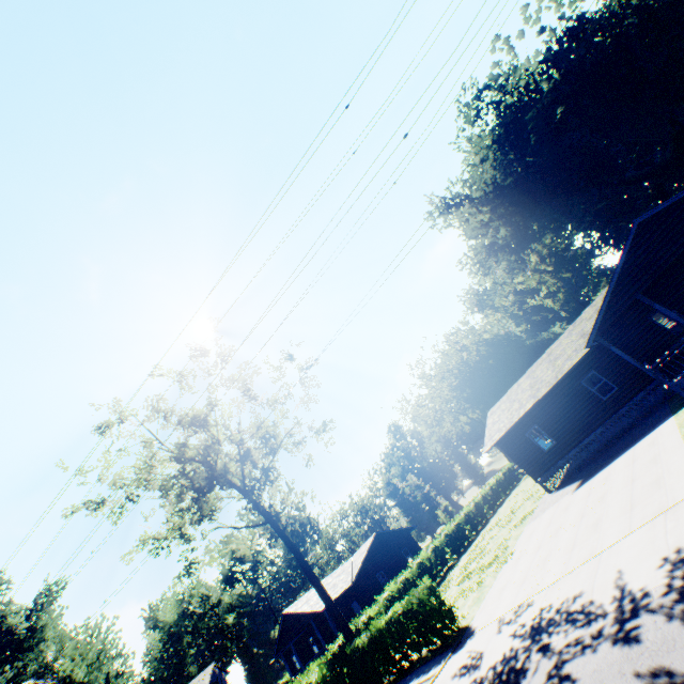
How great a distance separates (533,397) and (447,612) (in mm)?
14175

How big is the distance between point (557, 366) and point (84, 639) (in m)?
43.3

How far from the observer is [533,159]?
3644 centimetres

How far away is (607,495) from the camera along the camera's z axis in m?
13.7

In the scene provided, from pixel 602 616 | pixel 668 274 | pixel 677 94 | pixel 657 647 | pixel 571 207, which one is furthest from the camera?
pixel 571 207

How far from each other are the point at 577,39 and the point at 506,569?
47.6m

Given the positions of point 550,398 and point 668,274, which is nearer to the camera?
point 668,274

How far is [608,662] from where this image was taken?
20.2ft

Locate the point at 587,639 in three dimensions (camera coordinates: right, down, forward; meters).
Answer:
(5.14, 6.23, 7.16)

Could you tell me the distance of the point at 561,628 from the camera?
8219 mm

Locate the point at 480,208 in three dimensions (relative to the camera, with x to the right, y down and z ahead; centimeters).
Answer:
(1703, -1638, 4209)

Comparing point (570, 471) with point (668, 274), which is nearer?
point (668, 274)

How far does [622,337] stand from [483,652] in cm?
1844

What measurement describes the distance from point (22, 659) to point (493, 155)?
70066 mm

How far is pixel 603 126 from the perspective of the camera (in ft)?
107

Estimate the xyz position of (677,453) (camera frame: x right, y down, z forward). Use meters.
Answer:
(11.47, 3.82, 11.71)

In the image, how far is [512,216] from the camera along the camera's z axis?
42.4m

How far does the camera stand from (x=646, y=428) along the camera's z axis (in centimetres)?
1767

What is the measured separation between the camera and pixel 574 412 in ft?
71.7

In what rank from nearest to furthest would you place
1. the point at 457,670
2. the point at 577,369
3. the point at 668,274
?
the point at 457,670 → the point at 668,274 → the point at 577,369

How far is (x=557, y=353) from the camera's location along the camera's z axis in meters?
24.5

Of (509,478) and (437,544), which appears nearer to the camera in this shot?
(437,544)

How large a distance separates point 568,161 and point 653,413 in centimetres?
2832
